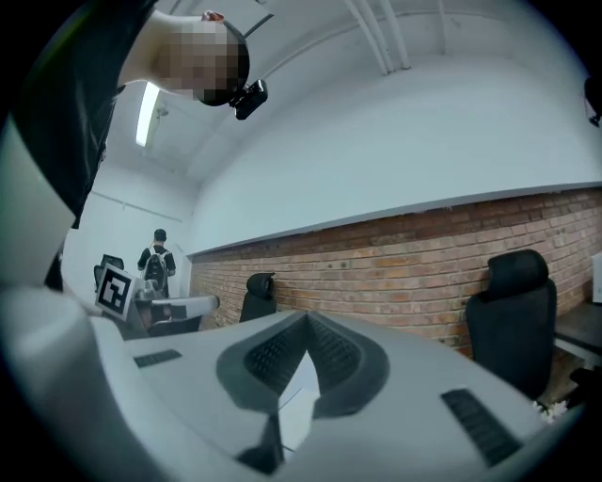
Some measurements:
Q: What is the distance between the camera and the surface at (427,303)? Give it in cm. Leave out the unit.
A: 50.6
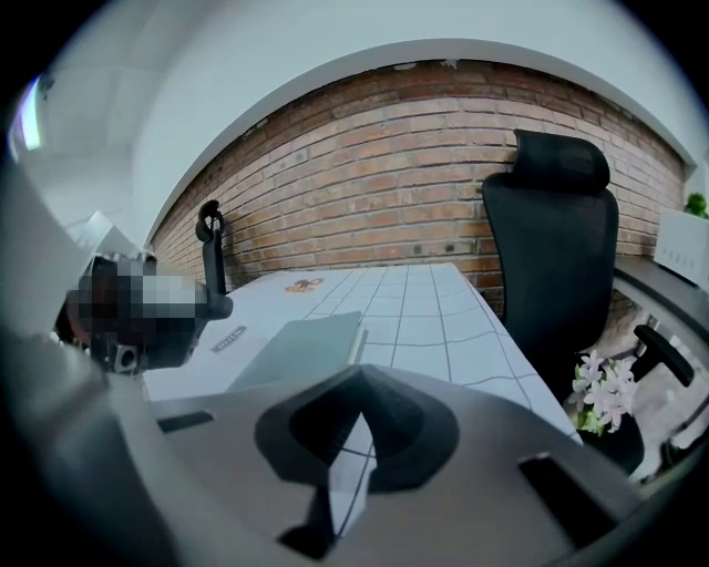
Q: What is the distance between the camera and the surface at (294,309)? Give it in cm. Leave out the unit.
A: 36.6
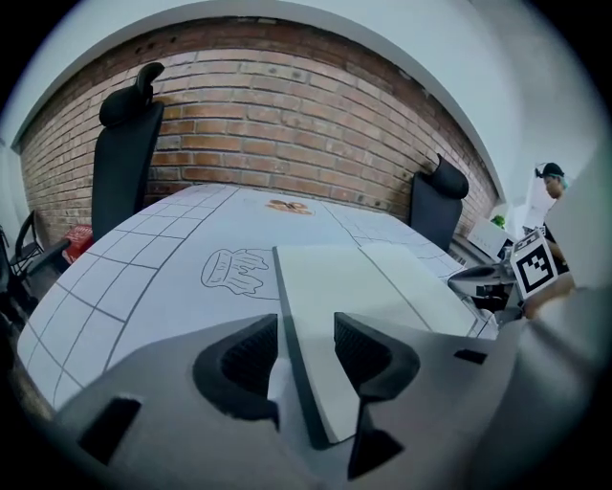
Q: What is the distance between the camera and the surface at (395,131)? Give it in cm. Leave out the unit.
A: 48.6
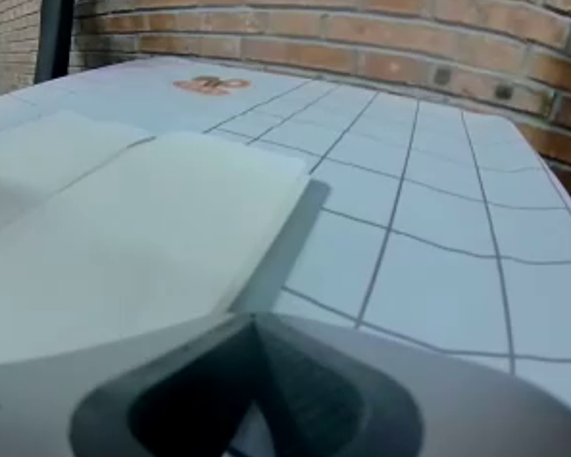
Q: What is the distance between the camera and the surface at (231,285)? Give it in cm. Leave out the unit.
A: 12.9
